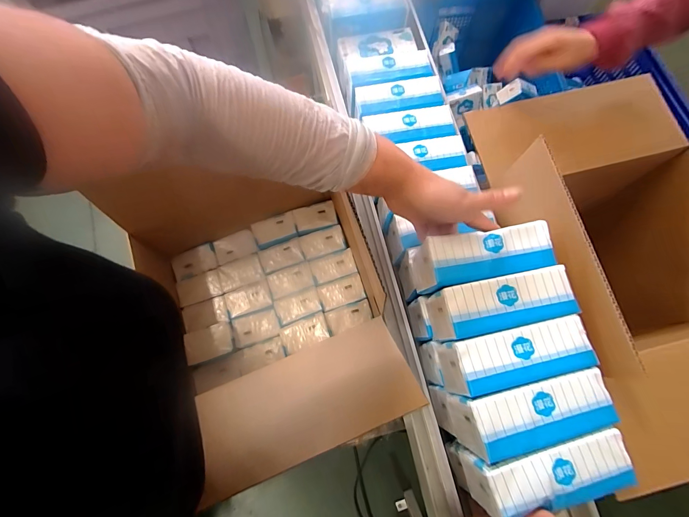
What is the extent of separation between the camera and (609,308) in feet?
1.104

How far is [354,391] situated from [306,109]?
319mm

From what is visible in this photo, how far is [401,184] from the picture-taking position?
0.339 m

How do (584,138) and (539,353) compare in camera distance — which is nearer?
(539,353)

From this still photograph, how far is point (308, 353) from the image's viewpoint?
0.473 metres

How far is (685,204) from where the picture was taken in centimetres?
59.3

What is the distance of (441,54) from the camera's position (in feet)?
4.163

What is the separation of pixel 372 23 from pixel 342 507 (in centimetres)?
143.8

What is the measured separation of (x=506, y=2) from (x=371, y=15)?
0.939m

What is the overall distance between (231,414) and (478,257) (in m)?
0.354

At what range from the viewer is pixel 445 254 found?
370 mm

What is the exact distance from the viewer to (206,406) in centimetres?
43.8

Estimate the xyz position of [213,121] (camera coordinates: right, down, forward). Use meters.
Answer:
(-0.106, -0.111, 0.271)

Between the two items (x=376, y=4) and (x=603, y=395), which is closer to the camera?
(x=603, y=395)

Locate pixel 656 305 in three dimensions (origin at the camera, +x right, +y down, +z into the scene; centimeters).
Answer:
(59.6, 9.0, 64.1)

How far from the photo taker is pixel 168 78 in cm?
24.4

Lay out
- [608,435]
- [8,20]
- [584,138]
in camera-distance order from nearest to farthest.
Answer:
1. [8,20]
2. [608,435]
3. [584,138]

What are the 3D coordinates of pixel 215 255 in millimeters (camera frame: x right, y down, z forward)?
(-257, -6, 670)

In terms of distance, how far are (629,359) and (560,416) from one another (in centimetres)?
8.8

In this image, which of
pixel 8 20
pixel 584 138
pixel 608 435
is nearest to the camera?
pixel 8 20

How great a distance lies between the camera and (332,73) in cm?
60.8

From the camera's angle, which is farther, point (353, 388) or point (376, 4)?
point (376, 4)

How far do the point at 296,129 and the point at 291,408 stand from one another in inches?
12.67
